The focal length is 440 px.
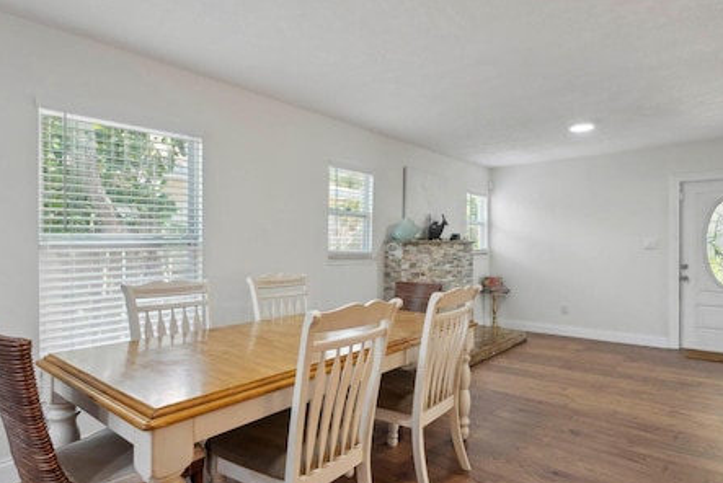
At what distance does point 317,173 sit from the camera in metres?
3.85

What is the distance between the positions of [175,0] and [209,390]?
5.86ft

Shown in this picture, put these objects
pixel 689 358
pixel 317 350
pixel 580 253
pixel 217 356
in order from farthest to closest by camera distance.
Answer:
pixel 580 253 > pixel 689 358 > pixel 217 356 > pixel 317 350

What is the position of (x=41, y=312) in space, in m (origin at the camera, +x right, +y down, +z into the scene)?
(-1.67, 0.38, 2.47)

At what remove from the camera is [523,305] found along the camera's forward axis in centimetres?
595

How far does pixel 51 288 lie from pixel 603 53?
336 centimetres

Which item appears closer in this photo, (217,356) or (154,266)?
(217,356)

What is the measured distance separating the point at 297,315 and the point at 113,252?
3.72 ft

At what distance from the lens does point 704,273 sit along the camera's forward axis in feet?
14.9

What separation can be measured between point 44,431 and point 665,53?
10.9 ft

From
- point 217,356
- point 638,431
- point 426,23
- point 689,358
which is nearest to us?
point 217,356

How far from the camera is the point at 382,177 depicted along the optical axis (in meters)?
4.51

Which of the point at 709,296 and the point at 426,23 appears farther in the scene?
the point at 709,296

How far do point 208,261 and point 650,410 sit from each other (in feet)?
11.0

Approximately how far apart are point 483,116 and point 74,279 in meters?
3.22

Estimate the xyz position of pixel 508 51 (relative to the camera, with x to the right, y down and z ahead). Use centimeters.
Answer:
(87, -112, 249)

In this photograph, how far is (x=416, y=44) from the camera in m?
2.46

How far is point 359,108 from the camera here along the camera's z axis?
12.0 feet

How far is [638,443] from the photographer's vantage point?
8.29 ft

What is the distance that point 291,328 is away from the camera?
2.41m

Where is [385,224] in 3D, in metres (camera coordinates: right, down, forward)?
(0.28, -0.18, 4.54)

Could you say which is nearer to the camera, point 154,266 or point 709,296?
point 154,266

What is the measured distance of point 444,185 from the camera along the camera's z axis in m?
5.35
